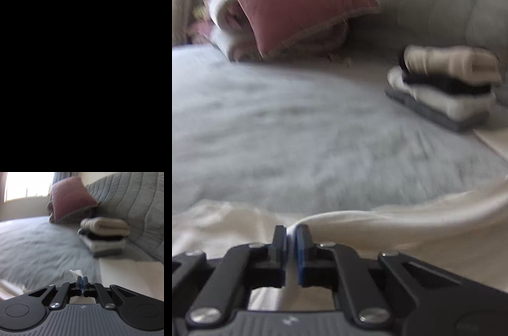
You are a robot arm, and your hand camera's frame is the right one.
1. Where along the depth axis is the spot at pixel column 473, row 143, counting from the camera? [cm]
47 centimeters.
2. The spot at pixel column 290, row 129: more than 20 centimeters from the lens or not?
Yes.
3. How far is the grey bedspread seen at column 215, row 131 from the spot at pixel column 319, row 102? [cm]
23 centimeters.
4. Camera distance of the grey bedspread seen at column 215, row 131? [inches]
15 inches.
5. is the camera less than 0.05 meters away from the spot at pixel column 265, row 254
No.
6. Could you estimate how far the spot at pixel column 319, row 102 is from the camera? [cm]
55 centimeters.
